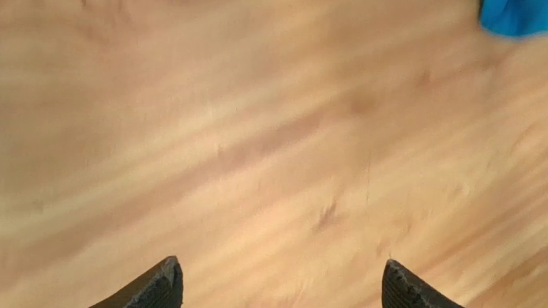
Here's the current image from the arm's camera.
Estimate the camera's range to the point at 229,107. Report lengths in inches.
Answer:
11.3 inches.
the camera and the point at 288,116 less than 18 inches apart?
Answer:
Yep.
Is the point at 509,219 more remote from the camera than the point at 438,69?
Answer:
Yep.
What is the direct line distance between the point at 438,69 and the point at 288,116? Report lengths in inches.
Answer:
4.5 inches.
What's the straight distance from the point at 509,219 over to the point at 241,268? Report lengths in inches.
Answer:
9.1 inches.
